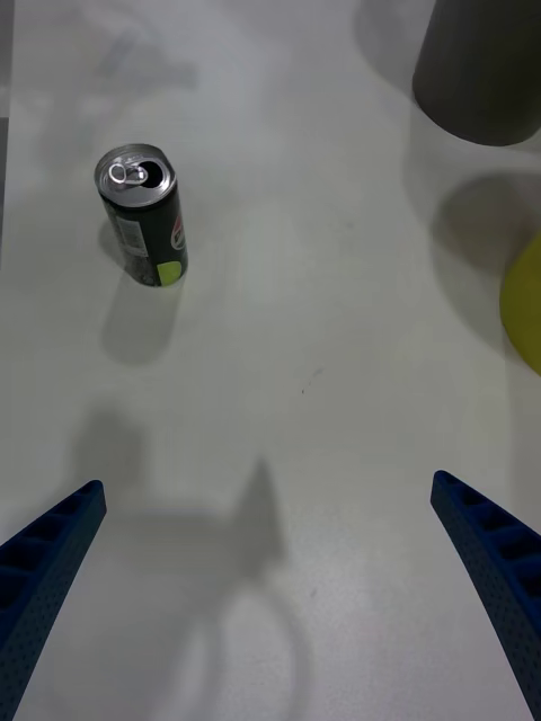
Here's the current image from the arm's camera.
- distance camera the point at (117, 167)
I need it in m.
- Estimated at 0.283 metres.
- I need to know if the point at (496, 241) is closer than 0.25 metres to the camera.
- no
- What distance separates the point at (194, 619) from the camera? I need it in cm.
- The depth is 28.5 centimetres.
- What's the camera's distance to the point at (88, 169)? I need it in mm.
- Roughly 404 millimetres from the viewpoint.
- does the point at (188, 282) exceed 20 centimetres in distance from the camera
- yes
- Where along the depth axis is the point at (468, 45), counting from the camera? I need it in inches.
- That's 15.6 inches.
